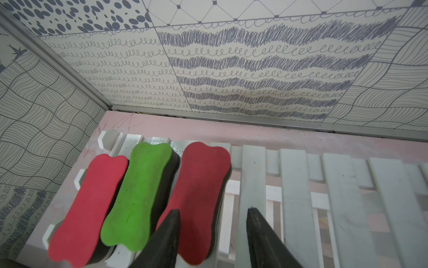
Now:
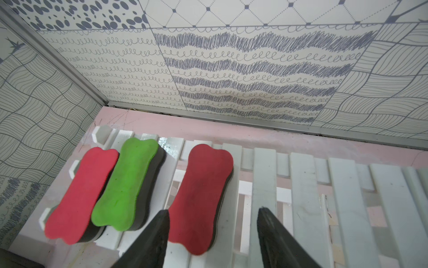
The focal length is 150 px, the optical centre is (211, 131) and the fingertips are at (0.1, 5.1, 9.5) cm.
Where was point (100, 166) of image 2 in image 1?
[108, 175]
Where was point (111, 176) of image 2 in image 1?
[121, 187]
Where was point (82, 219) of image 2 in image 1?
[90, 237]
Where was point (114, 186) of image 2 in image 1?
[125, 198]
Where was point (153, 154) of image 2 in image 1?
[167, 160]
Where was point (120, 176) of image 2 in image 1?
[131, 186]
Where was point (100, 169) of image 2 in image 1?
[108, 179]
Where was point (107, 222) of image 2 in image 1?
[118, 241]
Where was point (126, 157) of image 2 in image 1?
[137, 164]
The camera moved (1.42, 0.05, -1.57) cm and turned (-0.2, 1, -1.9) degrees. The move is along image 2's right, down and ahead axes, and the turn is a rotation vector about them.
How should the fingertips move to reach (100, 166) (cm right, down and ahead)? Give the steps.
In image 1: (108, 175)
Lens distortion: small
With the camera's turn undone = (108, 175) rotated by (0.2, -1, 1.9) degrees = (103, 171)
Disparity in y = 171 - 166 = 5 px, too small to triangulate
Depth by eye ≈ 13.6 cm
Right of the camera ≈ -10.1 cm
Down from the camera ≈ 3.0 cm
From the fingertips = (right, down, depth) - fingertips = (-10.1, 3.0, 13.6) - (0.1, 5.1, 9.5) = (-10.2, -2.1, 4.1) cm
Would closing now pinch that exact spot? no
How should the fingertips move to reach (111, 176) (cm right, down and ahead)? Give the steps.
In image 1: (121, 187)
Lens distortion: small
With the camera's turn undone = (121, 187) rotated by (0.2, -1, 1.9) degrees = (116, 184)
Disparity in y = 184 - 176 = 8 px, too small to triangulate
Depth by eye ≈ 12.8 cm
Right of the camera ≈ -8.6 cm
Down from the camera ≈ 3.6 cm
From the fingertips = (right, down, depth) - fingertips = (-8.6, 3.6, 12.8) - (0.1, 5.1, 9.5) = (-8.7, -1.5, 3.3) cm
Would closing now pinch that exact spot? no
